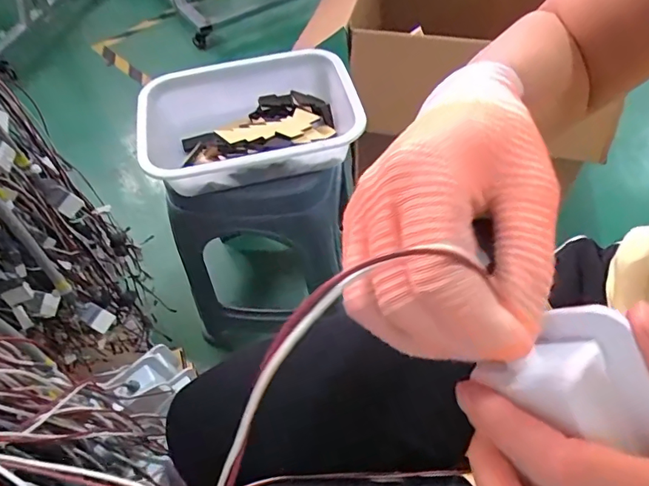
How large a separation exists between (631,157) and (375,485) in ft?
1.720

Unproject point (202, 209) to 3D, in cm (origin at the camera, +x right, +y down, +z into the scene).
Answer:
(-18.5, -5.1, 71.8)

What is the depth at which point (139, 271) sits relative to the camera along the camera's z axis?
2.640 feet

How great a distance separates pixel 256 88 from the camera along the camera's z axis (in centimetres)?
77.5

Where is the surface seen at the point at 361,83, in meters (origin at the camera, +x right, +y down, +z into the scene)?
(0.074, -0.321, 0.958)

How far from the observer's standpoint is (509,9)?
1.266 meters

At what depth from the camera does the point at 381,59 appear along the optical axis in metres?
0.972

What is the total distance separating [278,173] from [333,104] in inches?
6.83

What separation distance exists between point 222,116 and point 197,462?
1.888 ft

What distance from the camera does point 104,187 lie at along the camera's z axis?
48.41 inches

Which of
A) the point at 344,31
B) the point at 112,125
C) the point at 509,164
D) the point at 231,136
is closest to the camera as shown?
the point at 509,164

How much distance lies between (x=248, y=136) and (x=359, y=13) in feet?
1.480

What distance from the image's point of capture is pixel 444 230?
15.1cm

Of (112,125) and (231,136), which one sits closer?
(231,136)

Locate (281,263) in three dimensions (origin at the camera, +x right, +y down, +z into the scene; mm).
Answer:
(-103, 51, 1150)

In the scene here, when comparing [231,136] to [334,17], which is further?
[334,17]

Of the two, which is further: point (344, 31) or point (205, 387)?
point (344, 31)

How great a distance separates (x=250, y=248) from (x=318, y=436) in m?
0.737

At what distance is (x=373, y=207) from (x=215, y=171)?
50.0cm

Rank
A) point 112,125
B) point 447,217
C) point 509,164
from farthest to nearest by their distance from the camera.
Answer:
point 112,125 → point 509,164 → point 447,217

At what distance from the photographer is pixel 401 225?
0.161 metres

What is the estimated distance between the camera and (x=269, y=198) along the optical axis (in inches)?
28.57

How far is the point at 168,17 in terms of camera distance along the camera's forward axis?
5.349 feet
